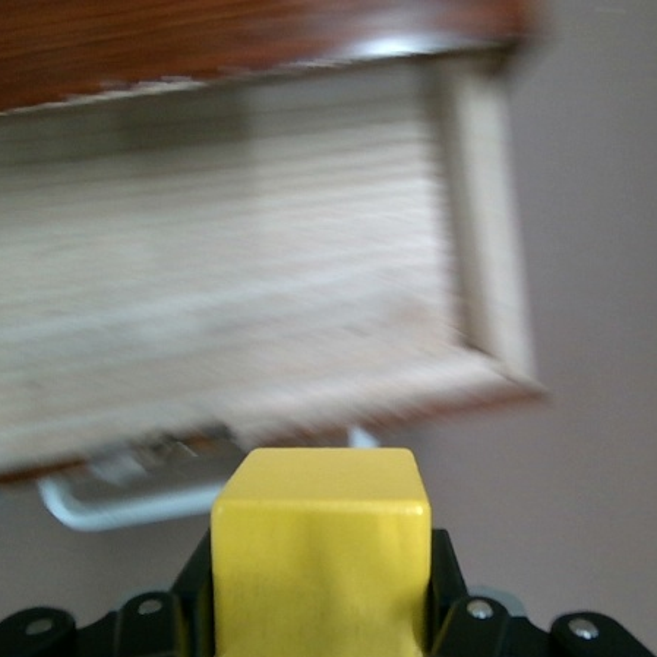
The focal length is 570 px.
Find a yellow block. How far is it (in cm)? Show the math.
Position in the image: (322, 530)
Endpoints: (214, 575), (429, 575)
Apparent size = 429 − 214 = 215 px
Real size ≈ 5.1 cm
Distance = focal length × real size ÷ apparent size = 570 × 5.1 ÷ 215 = 13.5 cm
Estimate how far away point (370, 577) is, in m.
0.132
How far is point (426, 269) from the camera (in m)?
0.333
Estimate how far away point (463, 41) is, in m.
0.245
